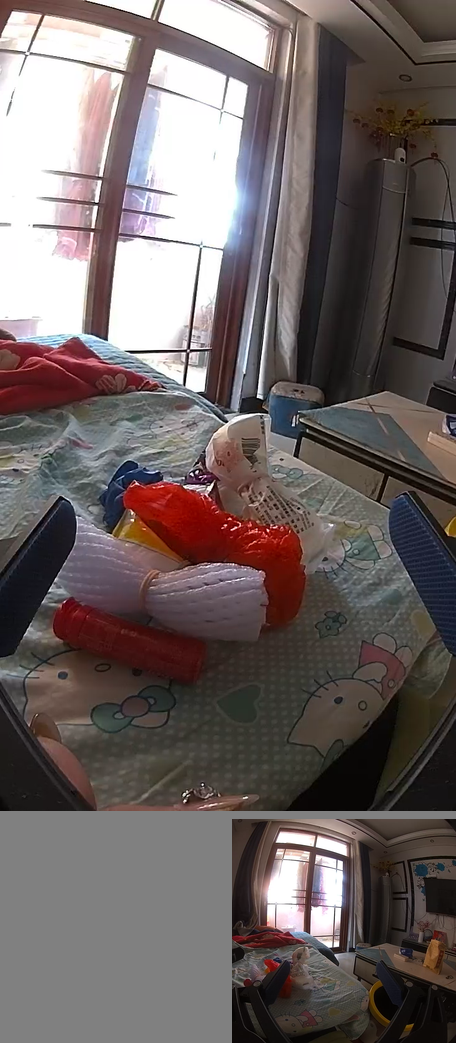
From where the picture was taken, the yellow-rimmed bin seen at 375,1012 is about 0.2 m away.
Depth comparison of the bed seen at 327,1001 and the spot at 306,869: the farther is the spot at 306,869.
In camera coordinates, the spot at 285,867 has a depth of 1.4 m.
